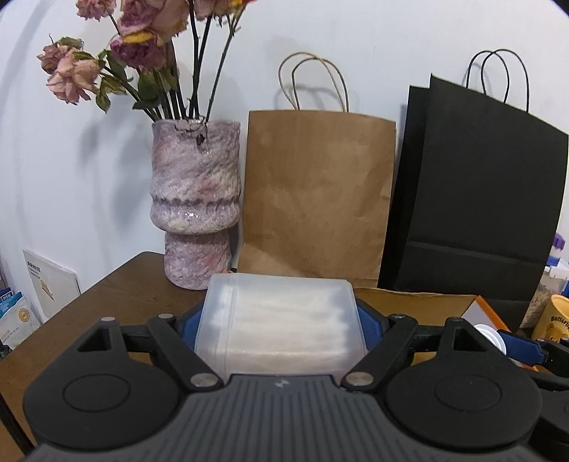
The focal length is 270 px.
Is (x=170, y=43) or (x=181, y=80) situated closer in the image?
(x=170, y=43)

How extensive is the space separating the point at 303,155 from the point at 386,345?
11.55 inches

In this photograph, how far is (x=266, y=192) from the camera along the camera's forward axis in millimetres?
363

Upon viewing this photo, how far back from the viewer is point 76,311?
276 mm

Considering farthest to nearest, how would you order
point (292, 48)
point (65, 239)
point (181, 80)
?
1. point (65, 239)
2. point (181, 80)
3. point (292, 48)

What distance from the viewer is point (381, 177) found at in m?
0.321

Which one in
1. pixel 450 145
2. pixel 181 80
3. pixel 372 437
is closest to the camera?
pixel 372 437

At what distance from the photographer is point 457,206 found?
26.2 cm

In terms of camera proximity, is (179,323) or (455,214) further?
(455,214)

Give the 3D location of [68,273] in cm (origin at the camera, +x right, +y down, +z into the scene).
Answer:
(-65.4, 11.0, 60.8)

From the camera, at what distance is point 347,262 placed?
0.346 metres

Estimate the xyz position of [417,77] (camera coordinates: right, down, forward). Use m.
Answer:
(0.202, -0.241, 0.309)

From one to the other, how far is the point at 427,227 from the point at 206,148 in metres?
0.278

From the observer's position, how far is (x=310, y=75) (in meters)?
0.343

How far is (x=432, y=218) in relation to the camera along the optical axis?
273mm

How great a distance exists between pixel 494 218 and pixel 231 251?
385mm

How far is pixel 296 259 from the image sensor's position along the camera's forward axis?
36.6 cm

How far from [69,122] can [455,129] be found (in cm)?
77.1

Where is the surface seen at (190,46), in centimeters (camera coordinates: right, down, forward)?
(-16.0, -33.0, 35.2)

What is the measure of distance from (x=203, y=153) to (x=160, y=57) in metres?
0.130

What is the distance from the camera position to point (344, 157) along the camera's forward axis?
319mm

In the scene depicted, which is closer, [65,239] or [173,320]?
[173,320]

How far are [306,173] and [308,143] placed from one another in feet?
0.130
